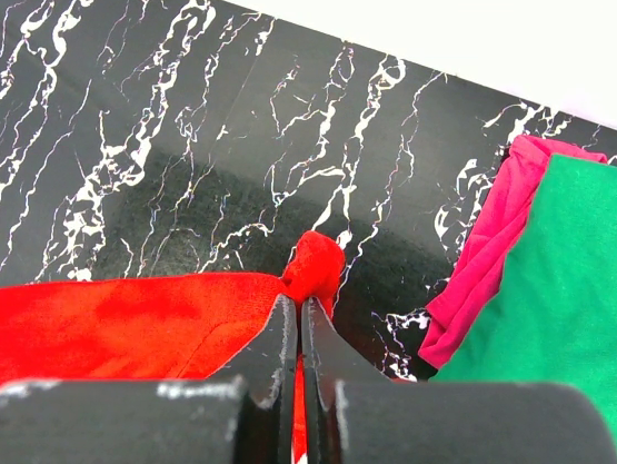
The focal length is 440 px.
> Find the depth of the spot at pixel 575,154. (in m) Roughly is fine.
About 0.37 meters.
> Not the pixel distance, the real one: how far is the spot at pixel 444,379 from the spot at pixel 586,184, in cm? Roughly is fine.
Approximately 18 centimeters.
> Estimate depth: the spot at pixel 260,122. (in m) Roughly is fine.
Somewhere near 0.43 meters.
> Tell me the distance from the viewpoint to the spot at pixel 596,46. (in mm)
Estimated at 389 millimeters.
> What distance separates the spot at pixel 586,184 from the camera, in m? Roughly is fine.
It's 0.33 meters away.
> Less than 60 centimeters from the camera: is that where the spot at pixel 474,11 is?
Yep.
